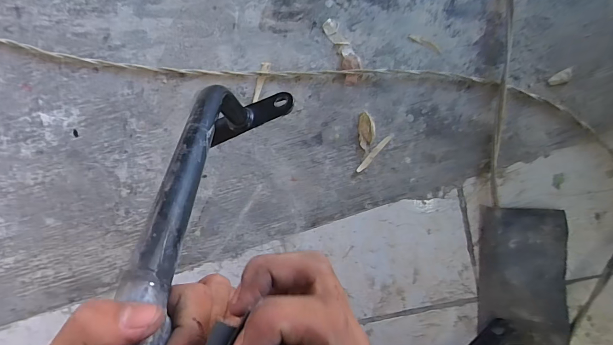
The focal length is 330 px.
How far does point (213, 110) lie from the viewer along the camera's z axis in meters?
0.306

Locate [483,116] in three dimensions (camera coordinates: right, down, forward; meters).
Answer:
(0.285, -0.090, 0.529)

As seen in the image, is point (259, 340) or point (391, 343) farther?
point (391, 343)

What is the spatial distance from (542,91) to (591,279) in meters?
0.337

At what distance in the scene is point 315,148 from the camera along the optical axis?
53.1cm

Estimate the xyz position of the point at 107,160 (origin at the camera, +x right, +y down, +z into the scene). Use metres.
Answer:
(-0.318, -0.019, 0.517)

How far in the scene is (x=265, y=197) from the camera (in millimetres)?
533

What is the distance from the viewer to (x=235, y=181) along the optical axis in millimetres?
531

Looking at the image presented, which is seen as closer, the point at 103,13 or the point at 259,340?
the point at 259,340

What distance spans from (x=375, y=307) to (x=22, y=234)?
580 millimetres

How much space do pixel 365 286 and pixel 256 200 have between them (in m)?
0.231

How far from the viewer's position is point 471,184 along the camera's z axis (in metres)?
0.543

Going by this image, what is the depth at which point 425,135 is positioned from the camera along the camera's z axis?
53.3cm

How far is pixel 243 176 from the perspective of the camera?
53.1cm

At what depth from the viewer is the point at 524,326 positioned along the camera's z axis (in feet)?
1.800

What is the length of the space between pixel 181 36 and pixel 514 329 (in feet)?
2.385

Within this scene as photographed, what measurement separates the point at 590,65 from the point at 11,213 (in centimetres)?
94.3

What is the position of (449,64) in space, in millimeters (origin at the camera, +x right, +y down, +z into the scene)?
(231, -174, 528)

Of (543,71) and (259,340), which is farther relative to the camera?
(543,71)

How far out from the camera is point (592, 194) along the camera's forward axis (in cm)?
54.7

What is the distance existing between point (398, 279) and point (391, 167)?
0.189 m
